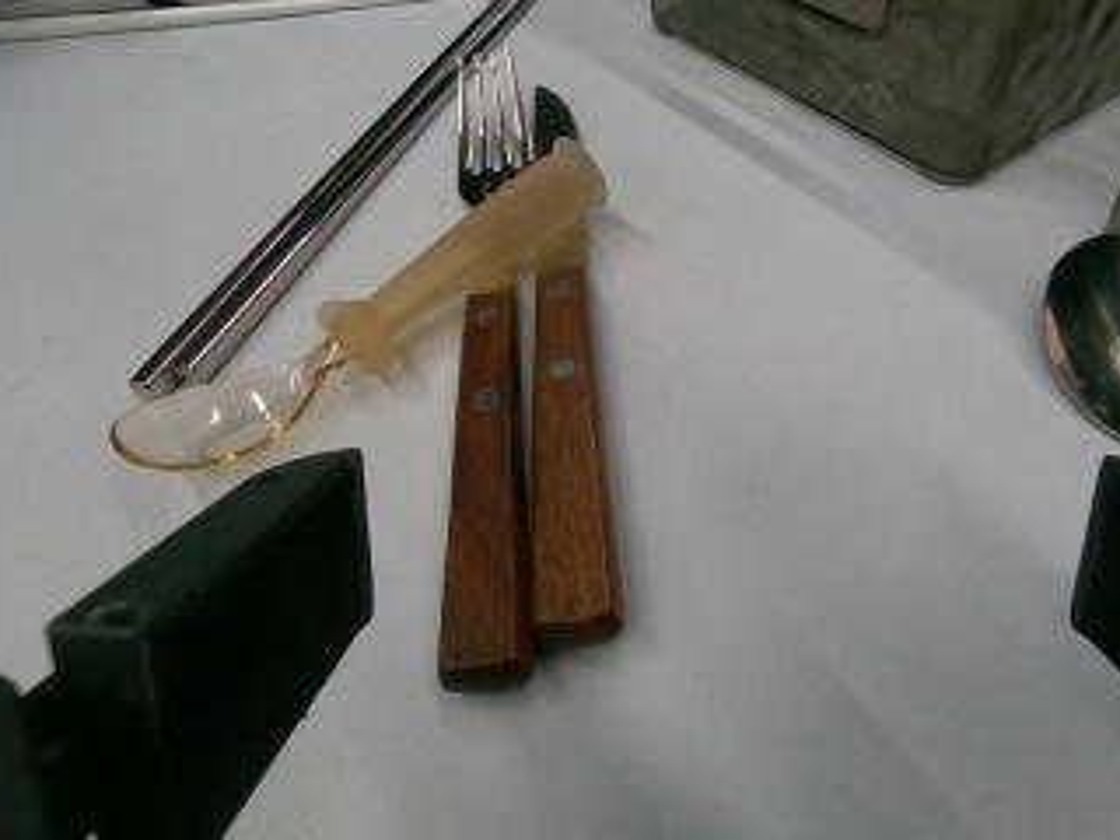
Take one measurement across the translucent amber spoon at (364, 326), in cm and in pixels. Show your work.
Real size ≈ 12.5 cm
Opposite edges: (141, 464), (603, 179)
Apparent size = √((603 - 141)² + (464 - 179)²) = 543 px
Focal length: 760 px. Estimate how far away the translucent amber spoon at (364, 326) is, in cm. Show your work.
Depth = focal length · real size / apparent size = 760 · 12.5 / 543 = 17.5 cm
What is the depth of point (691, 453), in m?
0.164
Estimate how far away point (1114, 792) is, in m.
0.117
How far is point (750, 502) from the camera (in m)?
0.155
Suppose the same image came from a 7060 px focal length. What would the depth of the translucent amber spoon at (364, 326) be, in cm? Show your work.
Depth = focal length · real size / apparent size = 7060 · 12.5 / 543 = 162.5 cm
